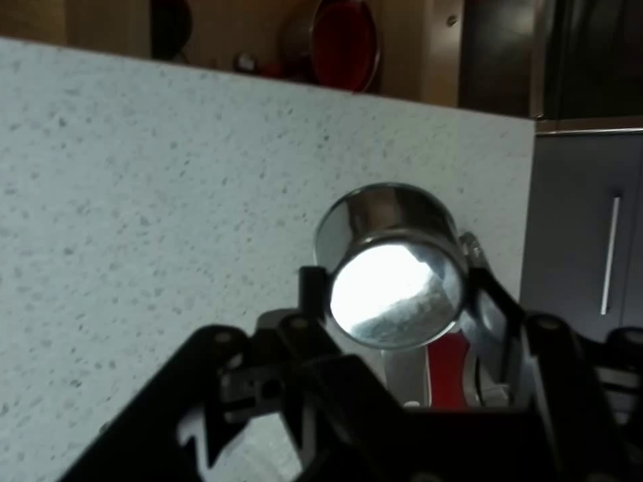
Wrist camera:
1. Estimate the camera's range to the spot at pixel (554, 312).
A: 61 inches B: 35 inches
A
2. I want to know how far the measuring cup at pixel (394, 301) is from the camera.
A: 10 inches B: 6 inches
B
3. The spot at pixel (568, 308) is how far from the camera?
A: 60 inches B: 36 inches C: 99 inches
A
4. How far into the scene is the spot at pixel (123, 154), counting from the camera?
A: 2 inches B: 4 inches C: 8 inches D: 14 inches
C
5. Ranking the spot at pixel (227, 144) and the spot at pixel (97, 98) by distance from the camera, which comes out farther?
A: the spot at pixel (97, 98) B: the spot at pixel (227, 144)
B
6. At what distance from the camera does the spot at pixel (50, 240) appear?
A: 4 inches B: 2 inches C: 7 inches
C
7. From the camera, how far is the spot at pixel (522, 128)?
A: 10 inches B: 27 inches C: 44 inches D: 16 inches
D
